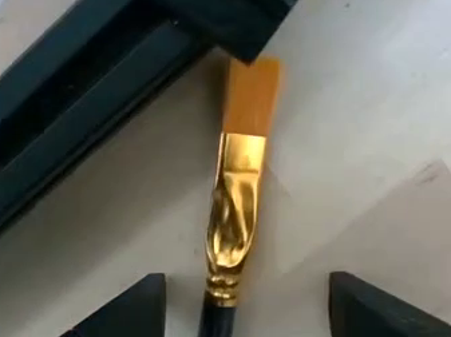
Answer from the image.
The gripper must shift which way to line up with the black frame rail at 28,143, left or right?
left
how far left or right do the fingers have to go to be in line with the brush at 236,213
left 0.5 centimeters
